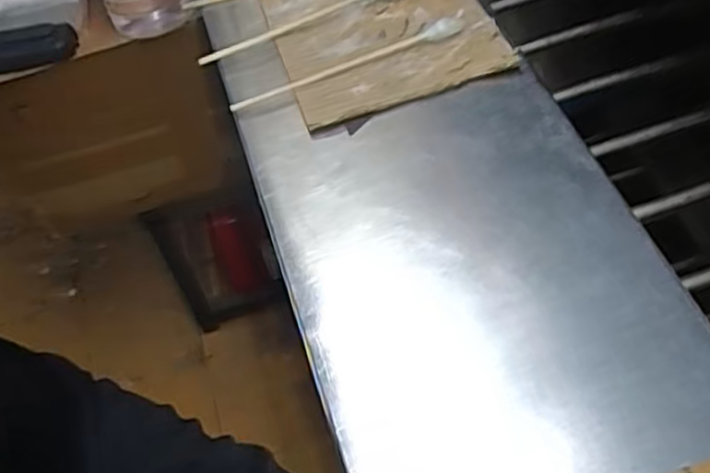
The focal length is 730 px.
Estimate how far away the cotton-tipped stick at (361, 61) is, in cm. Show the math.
Edges: (235, 112), (462, 20)
Real size ~ 19.4 cm
Size in pixels = sqrt((462 - 235)**2 + (112 - 20)**2) = 245 px
Depth = focal length * real size / size in pixels = 730 * 19.4 / 245 = 57.8 cm
